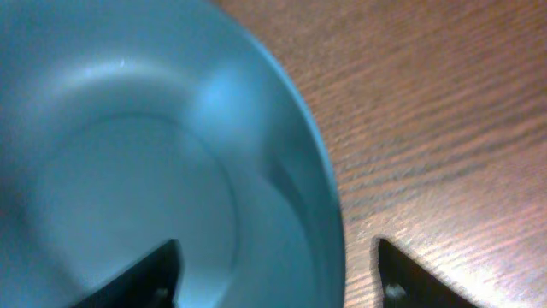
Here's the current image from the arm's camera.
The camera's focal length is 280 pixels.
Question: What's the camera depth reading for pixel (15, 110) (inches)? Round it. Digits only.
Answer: 5

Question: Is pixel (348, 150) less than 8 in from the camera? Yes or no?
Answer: yes

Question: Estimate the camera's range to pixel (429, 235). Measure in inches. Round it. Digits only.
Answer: 5

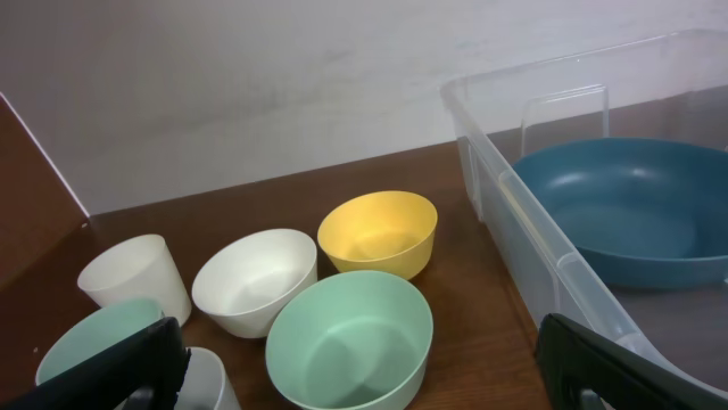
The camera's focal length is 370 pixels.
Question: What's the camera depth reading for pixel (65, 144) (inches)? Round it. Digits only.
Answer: 24

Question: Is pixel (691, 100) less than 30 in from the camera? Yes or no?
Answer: yes

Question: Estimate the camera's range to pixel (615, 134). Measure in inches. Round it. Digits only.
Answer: 17

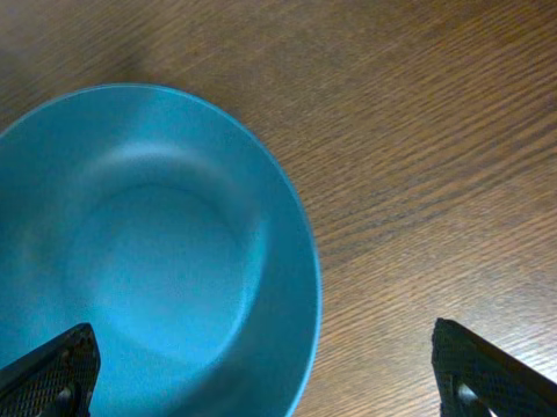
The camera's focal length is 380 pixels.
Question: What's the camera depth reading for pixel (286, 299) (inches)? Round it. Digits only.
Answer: 7

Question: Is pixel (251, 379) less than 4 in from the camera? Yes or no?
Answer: no

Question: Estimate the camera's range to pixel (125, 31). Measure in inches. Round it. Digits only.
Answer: 9

